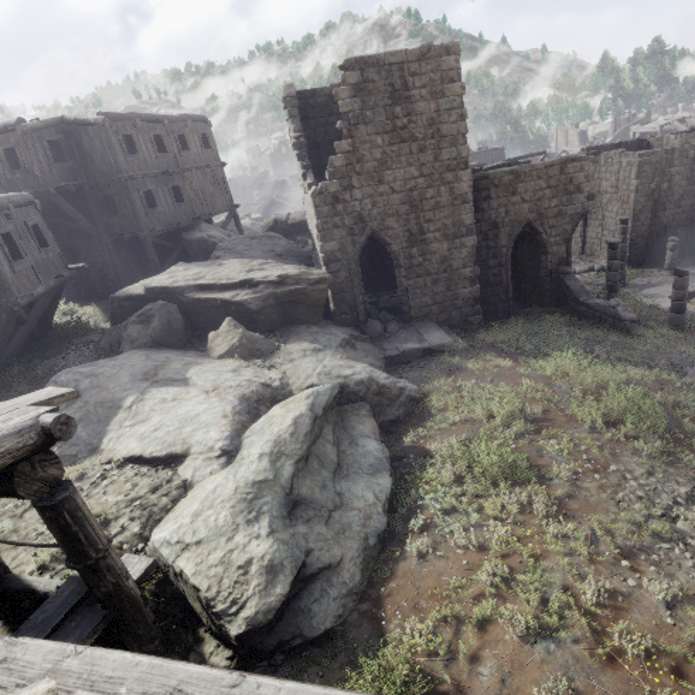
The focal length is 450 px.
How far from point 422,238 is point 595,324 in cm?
785

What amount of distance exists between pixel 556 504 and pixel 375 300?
12562 millimetres

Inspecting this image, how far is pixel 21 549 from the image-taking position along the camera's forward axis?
7844mm

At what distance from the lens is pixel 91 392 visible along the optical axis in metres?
11.6

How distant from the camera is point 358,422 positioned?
11.3 m

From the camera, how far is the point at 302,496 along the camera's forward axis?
27.1 ft

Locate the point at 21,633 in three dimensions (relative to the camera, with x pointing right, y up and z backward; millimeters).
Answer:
(-3855, -3376, -5770)

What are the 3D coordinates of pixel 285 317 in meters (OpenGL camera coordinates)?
(-2.15, 1.09, -15.96)

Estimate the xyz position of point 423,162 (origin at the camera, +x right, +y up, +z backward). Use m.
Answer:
(2.81, 6.78, -16.00)

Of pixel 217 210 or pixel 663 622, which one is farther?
pixel 217 210

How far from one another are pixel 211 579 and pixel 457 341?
12.3 meters

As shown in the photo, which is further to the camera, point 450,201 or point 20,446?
point 450,201

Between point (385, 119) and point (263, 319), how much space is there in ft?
26.7

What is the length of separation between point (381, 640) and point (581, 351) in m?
10.8

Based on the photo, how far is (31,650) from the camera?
2.05m

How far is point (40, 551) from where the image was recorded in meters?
7.72

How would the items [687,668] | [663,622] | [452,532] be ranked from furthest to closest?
1. [452,532]
2. [663,622]
3. [687,668]

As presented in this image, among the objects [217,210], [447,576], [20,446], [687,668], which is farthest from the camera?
[217,210]

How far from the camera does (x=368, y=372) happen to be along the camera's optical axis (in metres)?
12.6

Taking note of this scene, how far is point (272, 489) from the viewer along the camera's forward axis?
26.0ft

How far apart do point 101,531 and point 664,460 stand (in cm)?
996

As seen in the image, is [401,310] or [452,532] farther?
[401,310]

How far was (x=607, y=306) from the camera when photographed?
17305mm
